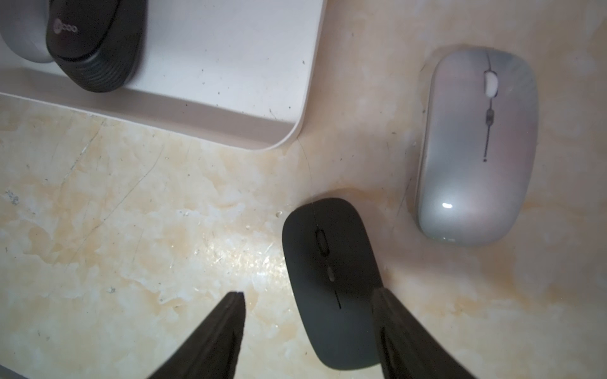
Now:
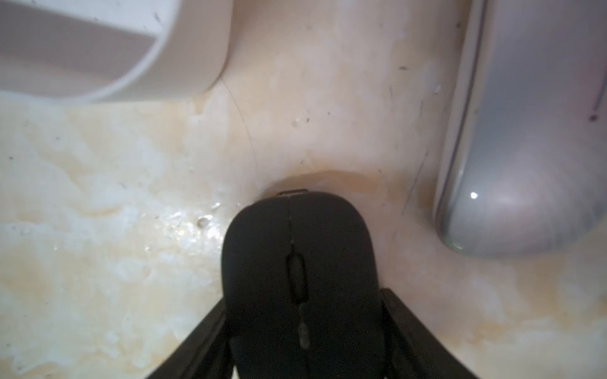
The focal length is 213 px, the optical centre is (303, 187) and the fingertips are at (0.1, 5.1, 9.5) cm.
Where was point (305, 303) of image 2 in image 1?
[328, 256]
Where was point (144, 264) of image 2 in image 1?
[243, 237]
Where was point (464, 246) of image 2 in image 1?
[434, 236]
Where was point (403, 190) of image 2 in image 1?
[397, 200]
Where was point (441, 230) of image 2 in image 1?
[418, 223]
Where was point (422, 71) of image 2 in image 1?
[404, 134]
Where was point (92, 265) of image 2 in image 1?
[215, 236]
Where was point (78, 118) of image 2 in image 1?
[224, 155]
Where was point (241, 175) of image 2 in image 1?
[302, 188]
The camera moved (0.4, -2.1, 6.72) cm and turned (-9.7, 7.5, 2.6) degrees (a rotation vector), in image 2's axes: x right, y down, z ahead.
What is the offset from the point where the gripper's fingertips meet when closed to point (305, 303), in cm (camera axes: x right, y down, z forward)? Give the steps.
Same point in image 1: (328, 256)
Lens distortion: small
Corrected for the turn = (328, 256) rotated by (9.7, -7.5, -2.6) degrees = (302, 217)
Disparity in y = 217 - 303 = -86 px
Pixels from centre = 217 - 187 = 30 px
Depth = (focal length · move down - pixels from centre · move ahead) / disparity = (213 · (-2.1) - 30 · 6.72) / (-86) = (-447.3 - 201.6) / (-86) = -648.9 / (-86) = 7.5 cm
Right of the camera ≈ 0.1 cm
Down from the camera ≈ 3.8 cm
From the fingertips = (right, down, depth) - fingertips = (0.1, 3.8, 7.5) - (0.1, 5.1, 9.5) = (0.0, -1.3, -2.0) cm
If I closed now, would that point be between the fingertips? no
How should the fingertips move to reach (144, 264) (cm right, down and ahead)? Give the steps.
Same point in image 1: (243, 237)
Lens distortion: small
Corrected for the turn = (243, 237) rotated by (9.7, -7.5, -2.6) degrees = (215, 205)
Disparity in x = 215 - 144 = 71 px
Pixels from centre = 215 - 303 = -88 px
Depth = (focal length · move right - pixels from centre · move ahead) / disparity = (213 · 0.4 - (-88) · 6.72) / 71 = (85.2 - (-591.36)) / 71 = 676.56 / 71 = 9.5 cm
Right of the camera ≈ -7.2 cm
Down from the camera ≈ 3.2 cm
From the fingertips = (right, down, depth) - fingertips = (-7.2, 3.2, 9.5) - (0.1, 5.1, 9.5) = (-7.3, -1.9, 0.0) cm
If I closed now, would that point be between the fingertips? no
